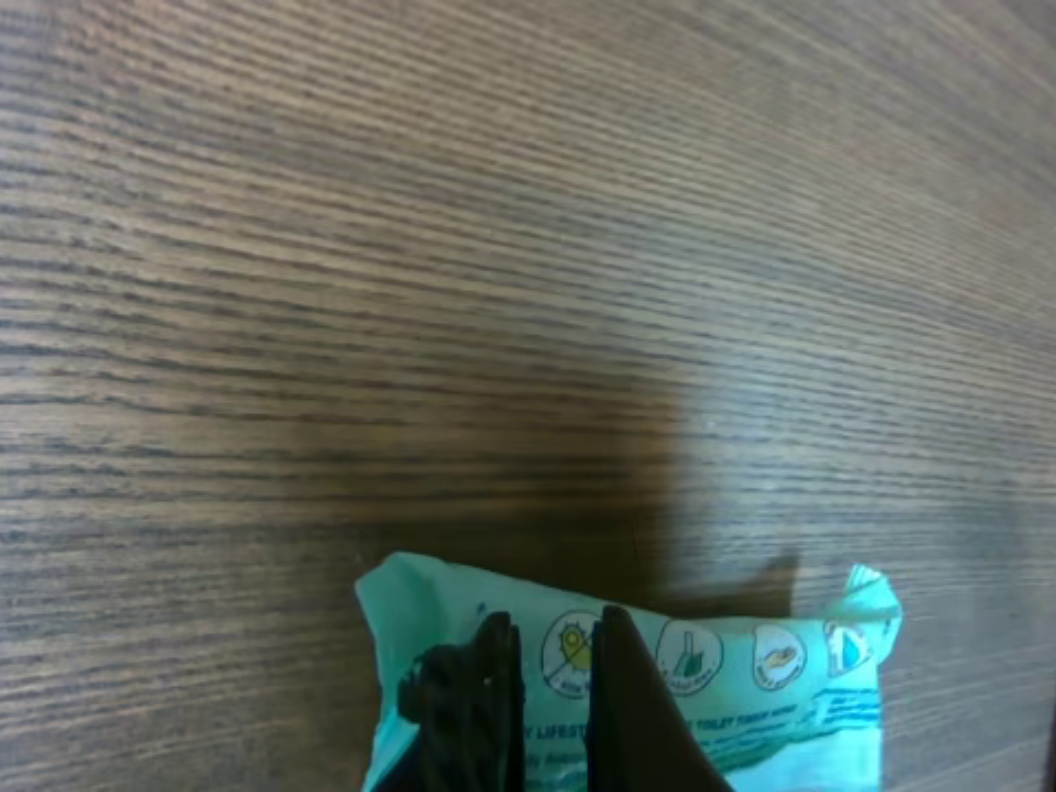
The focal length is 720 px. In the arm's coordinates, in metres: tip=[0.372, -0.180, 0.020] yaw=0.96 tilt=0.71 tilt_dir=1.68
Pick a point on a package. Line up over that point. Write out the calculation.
Package: pixel (773, 678)
Going straight down, the gripper lands at: (524, 632)
Offset right in the image ≈ 0.050 m
Offset up in the image ≈ -0.016 m
Image right, in the arm's axes = (cos(yaw), sin(yaw)) = (cos(0.96), sin(0.96)) = (0.574, 0.819)
Image up, in the arm's axes = (-sin(yaw), cos(yaw)) = (-0.819, 0.574)
Move = offset right × image right + offset up × image up = 0.050 × (0.574, 0.819) + (-0.016) × (-0.819, 0.574) = (0.042, 0.032) m
Goal = tip + move = (0.372, -0.180) + (0.042, 0.032) = (0.414, -0.148) m
Distance to move = √(0.042² + 0.032²) = 0.053 m
Lined up before moving (within 0.02 m)? 0.053 ≥ 0.02, so no
